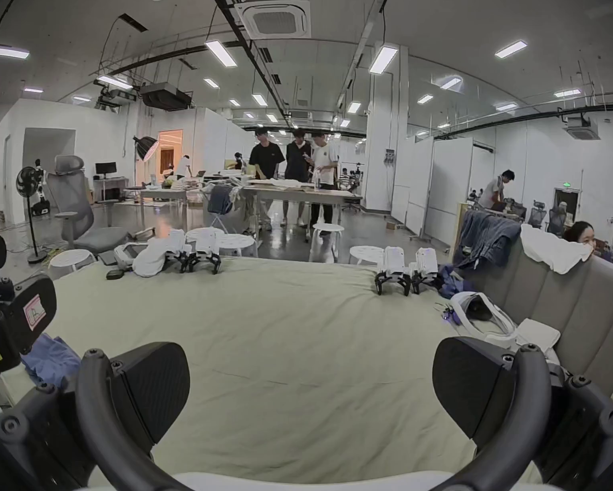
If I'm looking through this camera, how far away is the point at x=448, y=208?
The point at x=448, y=208 sits about 317.3 centimetres away.
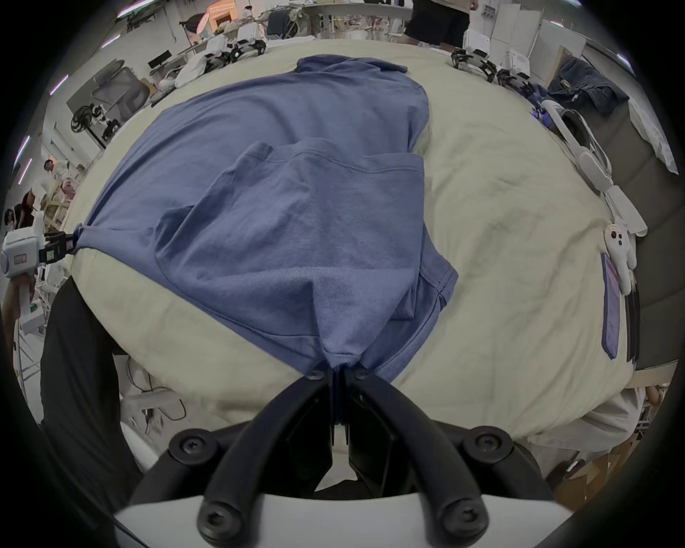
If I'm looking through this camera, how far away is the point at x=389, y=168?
The point at x=389, y=168 sits about 13.8 centimetres away.
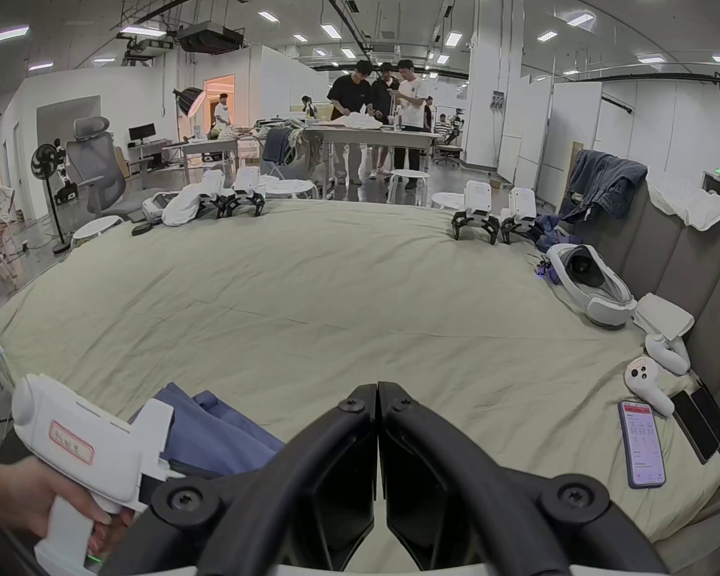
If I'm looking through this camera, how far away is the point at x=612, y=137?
The point at x=612, y=137 sits about 188.1 centimetres away.
